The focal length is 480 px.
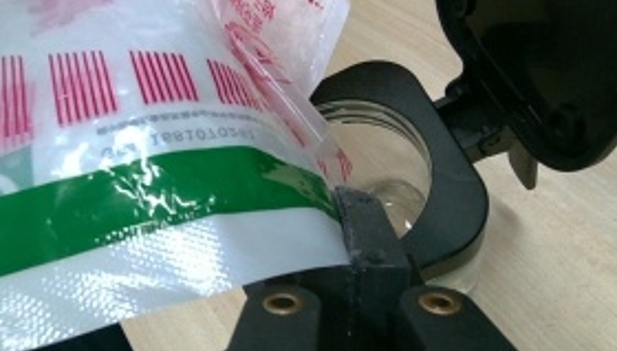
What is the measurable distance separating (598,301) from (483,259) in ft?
0.142

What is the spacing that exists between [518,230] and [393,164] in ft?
0.264

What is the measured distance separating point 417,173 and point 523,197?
8.4 centimetres

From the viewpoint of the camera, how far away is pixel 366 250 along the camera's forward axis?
84 millimetres

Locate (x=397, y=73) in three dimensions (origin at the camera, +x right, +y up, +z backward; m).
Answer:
(0.029, 0.032, -0.157)

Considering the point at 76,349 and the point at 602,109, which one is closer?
the point at 602,109

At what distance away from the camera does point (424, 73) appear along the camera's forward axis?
0.836ft

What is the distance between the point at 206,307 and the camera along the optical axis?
0.228 m

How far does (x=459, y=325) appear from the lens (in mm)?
66

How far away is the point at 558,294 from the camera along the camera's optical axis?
0.619 feet

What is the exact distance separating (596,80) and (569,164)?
0.020 metres

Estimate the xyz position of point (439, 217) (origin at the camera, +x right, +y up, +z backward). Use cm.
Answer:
(3.6, -1.1, -13.1)

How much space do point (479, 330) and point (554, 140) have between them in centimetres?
6.9

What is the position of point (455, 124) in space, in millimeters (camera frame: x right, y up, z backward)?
(44, 15, -147)

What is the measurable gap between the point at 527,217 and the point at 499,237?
0.015 meters

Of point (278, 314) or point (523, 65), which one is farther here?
point (523, 65)

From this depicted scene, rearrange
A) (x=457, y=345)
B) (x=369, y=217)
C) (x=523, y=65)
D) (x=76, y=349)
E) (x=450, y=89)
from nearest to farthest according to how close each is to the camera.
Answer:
(x=457, y=345), (x=369, y=217), (x=523, y=65), (x=450, y=89), (x=76, y=349)

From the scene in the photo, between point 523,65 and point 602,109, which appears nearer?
point 602,109

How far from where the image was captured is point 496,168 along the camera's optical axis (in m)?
0.220

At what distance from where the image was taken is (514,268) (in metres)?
0.198

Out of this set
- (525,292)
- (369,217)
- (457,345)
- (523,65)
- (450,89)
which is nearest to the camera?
(457,345)

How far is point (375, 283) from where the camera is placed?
0.079 meters

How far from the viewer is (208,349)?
0.217 metres
